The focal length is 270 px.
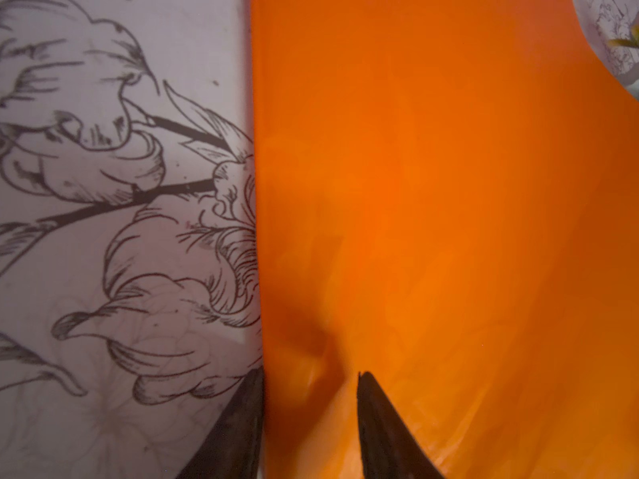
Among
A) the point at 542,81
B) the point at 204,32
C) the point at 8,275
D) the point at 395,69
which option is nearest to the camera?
the point at 8,275

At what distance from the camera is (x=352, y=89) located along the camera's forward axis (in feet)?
0.35

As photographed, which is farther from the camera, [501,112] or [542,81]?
[542,81]

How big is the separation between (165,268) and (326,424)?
0.08 meters

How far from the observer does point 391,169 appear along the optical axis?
113mm

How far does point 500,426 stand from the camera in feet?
0.46

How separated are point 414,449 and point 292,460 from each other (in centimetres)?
5.4

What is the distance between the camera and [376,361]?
11.1 cm

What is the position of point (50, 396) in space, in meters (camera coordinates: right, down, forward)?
(-0.073, 0.040, 0.071)

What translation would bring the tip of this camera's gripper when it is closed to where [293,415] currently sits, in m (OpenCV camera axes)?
(-0.005, 0.009, 0.001)

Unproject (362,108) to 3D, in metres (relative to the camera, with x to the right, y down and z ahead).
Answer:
(0.017, -0.049, 0.108)

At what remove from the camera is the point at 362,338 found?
0.355 feet

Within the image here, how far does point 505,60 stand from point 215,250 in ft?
0.61

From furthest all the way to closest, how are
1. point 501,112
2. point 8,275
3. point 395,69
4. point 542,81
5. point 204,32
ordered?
point 542,81 > point 501,112 > point 395,69 > point 204,32 > point 8,275

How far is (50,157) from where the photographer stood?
0.07 metres

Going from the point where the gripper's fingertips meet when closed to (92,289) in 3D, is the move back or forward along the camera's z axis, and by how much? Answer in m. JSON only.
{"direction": "back", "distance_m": 0.019}

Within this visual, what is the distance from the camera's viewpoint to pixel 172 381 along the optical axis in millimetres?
84

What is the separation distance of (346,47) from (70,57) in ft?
0.30

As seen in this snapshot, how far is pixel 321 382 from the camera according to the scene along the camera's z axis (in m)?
0.10

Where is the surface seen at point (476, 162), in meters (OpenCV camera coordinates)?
(0.079, -0.037, 0.139)

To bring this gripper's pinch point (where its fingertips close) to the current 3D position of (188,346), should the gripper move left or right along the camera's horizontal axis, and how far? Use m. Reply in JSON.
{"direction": "left", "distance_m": 0.038}

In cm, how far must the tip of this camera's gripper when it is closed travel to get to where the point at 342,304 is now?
3.1

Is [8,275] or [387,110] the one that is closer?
[8,275]

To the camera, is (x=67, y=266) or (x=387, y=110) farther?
(x=387, y=110)

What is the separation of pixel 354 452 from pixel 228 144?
121mm

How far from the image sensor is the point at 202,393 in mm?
88

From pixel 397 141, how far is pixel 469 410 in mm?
122
